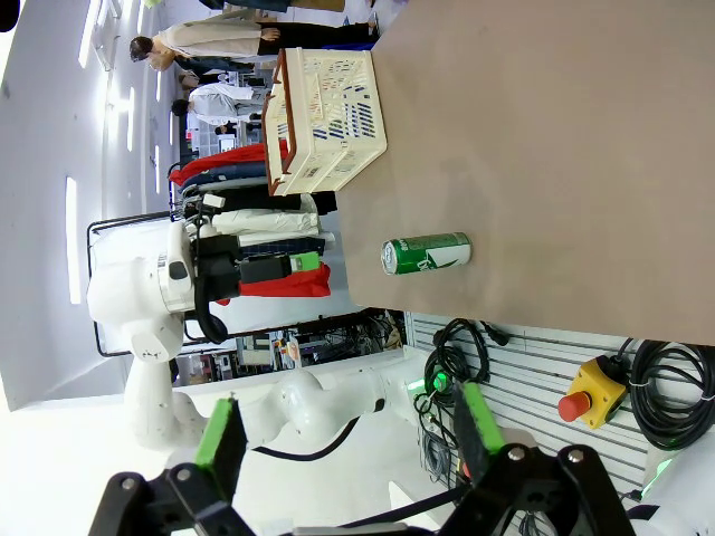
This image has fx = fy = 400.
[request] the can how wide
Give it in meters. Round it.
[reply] roughly 0.05 metres
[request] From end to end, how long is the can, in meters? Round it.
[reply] roughly 0.14 metres
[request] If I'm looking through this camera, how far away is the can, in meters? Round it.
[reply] roughly 0.57 metres
